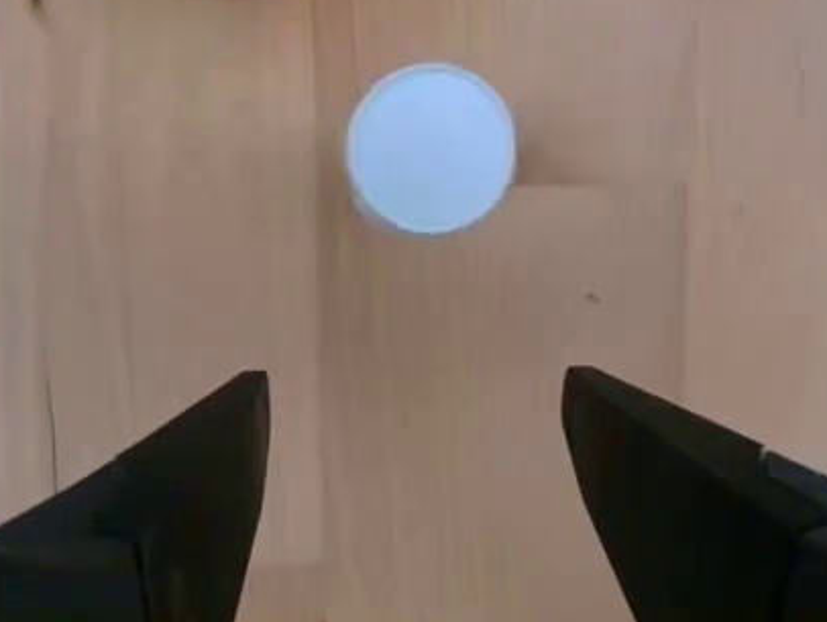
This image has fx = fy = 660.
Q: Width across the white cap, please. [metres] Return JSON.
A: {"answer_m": 0.027}
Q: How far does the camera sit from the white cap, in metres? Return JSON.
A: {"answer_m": 0.103}
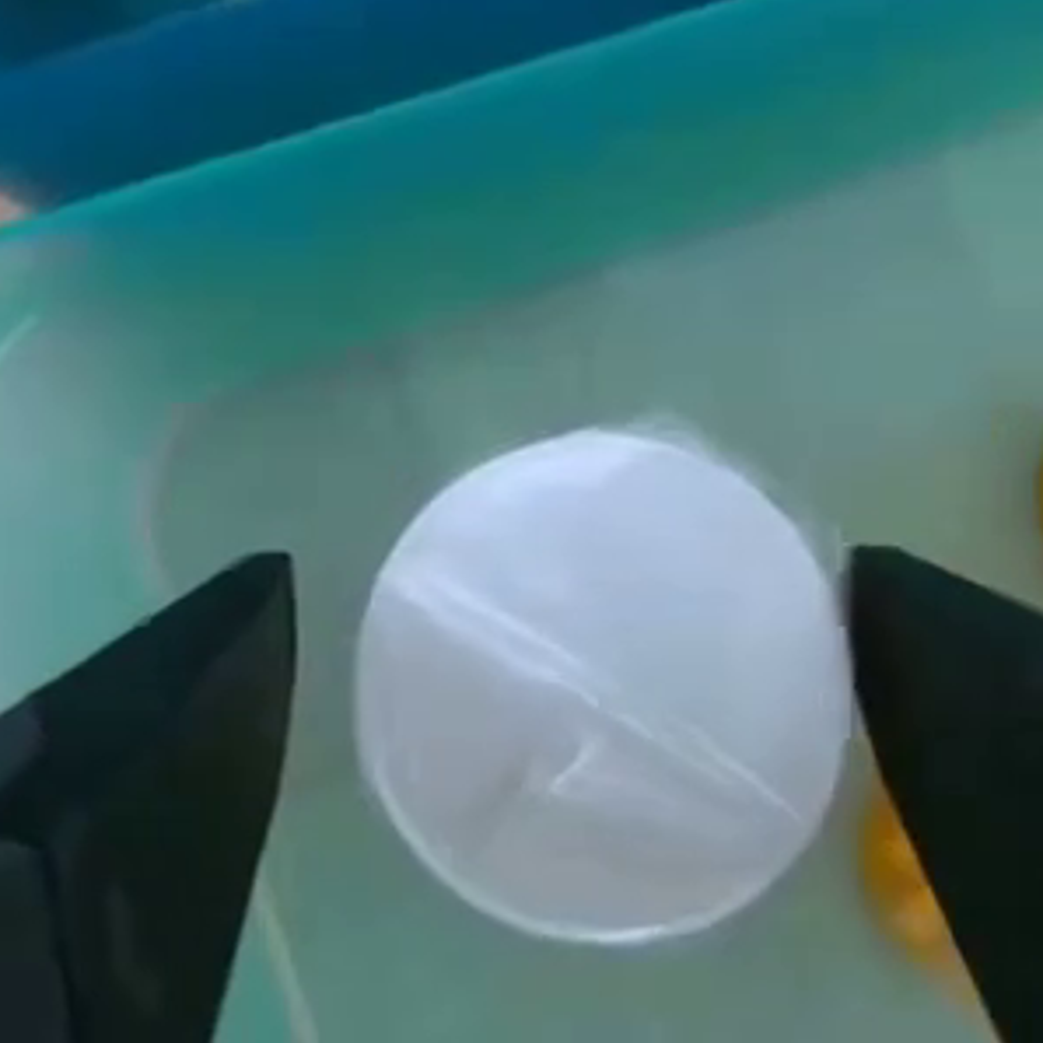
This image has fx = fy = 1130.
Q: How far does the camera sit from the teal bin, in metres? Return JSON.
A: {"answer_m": 0.184}
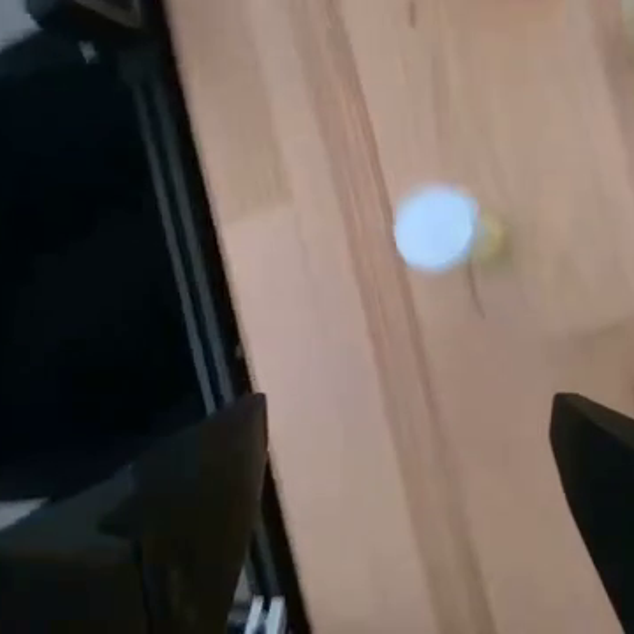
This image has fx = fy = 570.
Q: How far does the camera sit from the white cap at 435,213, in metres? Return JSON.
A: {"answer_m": 0.172}
